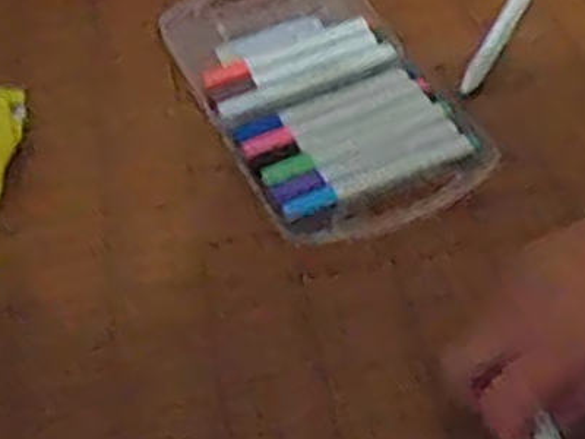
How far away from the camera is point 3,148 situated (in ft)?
1.80

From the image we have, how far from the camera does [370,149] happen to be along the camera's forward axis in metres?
0.56

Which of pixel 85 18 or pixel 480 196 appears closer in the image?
pixel 480 196

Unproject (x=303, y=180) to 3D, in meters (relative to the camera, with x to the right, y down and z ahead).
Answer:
(0.007, -0.023, 0.547)

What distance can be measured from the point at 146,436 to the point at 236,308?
8.5cm

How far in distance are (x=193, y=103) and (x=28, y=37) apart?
5.60 inches

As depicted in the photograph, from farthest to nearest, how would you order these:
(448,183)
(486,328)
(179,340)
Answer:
1. (448,183)
2. (179,340)
3. (486,328)

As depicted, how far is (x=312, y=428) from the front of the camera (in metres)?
0.45

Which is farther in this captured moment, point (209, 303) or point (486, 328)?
point (209, 303)

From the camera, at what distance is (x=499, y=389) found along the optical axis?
41.8 centimetres

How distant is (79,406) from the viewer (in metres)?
0.47

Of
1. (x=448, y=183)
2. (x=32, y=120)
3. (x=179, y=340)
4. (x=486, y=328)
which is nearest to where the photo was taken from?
(x=486, y=328)

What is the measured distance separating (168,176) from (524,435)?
25.8 centimetres

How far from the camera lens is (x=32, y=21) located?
0.65 m

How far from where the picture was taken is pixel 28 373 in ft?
1.57

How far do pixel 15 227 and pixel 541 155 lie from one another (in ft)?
1.03

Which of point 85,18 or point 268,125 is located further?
point 85,18

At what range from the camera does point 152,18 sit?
648 mm

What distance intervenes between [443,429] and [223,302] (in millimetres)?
135

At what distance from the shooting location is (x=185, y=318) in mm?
492

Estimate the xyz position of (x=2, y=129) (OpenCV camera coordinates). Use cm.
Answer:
(-17.9, -5.6, 55.4)

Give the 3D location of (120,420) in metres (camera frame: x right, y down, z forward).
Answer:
(-0.087, 0.101, 0.457)
